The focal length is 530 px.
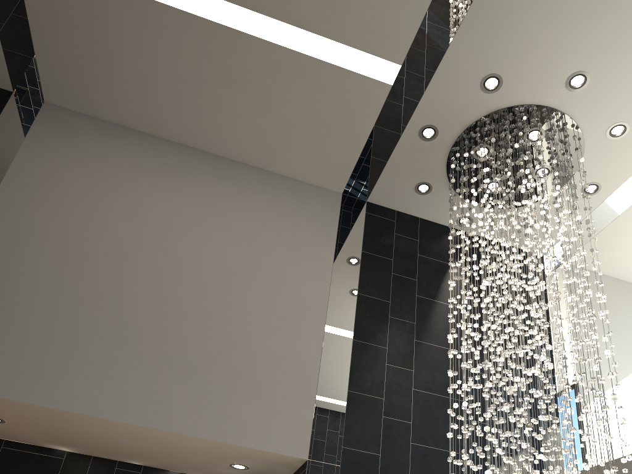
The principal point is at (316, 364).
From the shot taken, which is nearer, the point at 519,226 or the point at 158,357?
the point at 158,357

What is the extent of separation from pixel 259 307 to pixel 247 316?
0.53 feet

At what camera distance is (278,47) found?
4627 millimetres

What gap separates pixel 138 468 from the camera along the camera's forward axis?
5.44 m

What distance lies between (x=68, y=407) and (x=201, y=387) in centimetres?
106

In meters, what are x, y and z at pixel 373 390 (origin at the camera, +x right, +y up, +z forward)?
(0.55, -0.24, 5.09)

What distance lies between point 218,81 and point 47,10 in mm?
1502

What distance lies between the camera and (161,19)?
14.9ft

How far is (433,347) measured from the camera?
217 inches

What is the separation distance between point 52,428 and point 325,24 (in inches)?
163

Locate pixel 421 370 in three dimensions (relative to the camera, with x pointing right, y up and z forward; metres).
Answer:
(1.06, -0.05, 5.35)

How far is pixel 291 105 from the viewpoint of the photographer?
5124 millimetres

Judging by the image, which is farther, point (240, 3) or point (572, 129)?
point (572, 129)

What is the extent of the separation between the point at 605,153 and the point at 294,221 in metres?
3.14

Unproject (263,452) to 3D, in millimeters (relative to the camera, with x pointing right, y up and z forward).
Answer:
(-456, -759, 4596)

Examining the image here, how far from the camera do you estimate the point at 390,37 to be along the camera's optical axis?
14.6 feet

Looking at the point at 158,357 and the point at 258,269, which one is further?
the point at 258,269

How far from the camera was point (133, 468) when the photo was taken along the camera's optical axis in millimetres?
5424

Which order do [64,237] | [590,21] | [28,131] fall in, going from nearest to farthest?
[590,21] < [64,237] < [28,131]

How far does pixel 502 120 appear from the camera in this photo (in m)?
4.98

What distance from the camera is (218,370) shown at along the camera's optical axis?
4729 millimetres

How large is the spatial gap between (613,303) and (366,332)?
341 centimetres

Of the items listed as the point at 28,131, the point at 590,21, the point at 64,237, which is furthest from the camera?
the point at 28,131
